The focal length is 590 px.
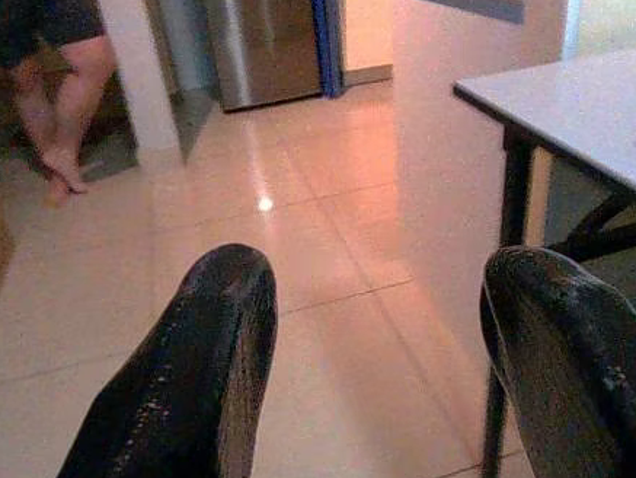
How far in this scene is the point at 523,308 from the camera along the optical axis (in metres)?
0.084

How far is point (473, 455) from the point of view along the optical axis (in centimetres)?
100.0

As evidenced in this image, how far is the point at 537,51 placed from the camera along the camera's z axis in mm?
739

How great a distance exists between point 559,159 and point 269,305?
45.0 centimetres

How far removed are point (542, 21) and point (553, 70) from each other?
0.381 feet

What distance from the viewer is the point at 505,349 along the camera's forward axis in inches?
3.75

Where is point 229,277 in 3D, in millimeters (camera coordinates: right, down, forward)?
(-12, 5, 84)

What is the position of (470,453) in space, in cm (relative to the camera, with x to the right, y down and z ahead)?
(25.8, 36.2, 100.3)

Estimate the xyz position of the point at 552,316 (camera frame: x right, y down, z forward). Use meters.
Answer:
(0.030, 0.010, 0.076)

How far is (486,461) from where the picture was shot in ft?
2.866

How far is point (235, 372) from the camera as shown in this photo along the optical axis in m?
0.070

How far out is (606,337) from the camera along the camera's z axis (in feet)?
0.226

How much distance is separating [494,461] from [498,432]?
62 millimetres

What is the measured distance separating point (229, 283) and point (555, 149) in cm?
46.8

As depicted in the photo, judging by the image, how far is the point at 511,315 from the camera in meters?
0.089

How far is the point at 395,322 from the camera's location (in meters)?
1.313

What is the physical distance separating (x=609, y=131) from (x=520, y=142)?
12.9 centimetres

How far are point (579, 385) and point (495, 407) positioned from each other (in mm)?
803
